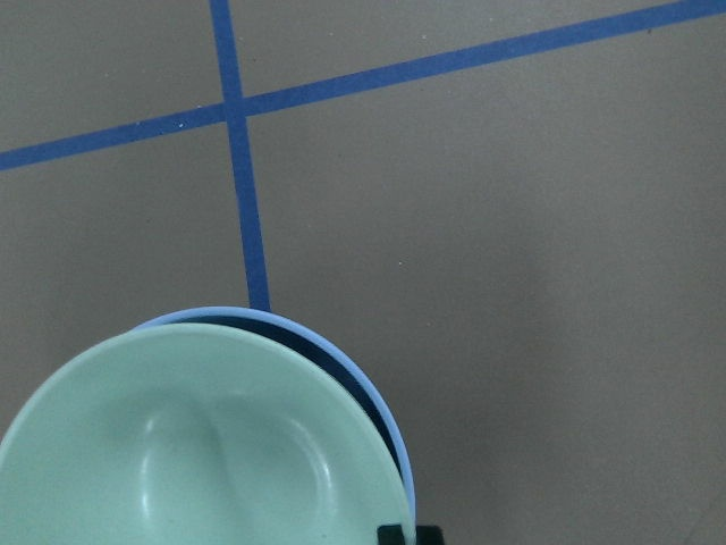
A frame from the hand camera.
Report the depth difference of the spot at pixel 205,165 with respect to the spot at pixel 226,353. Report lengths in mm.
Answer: 75 mm
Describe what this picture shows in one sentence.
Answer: A pale green bowl sits over a blue round container on a grey surface marked with crossing blue lines.
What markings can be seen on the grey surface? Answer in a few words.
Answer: Straight blue lines that cross
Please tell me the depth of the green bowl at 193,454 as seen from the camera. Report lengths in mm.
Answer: 203 mm
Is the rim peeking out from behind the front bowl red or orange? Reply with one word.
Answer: Blue
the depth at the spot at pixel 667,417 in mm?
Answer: 221 mm
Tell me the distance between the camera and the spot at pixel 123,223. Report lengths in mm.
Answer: 264 mm
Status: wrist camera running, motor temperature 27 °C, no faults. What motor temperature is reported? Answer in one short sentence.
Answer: The motor temperature is 27 °C.
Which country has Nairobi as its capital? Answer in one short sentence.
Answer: Nairobi is the capital of Kenya.
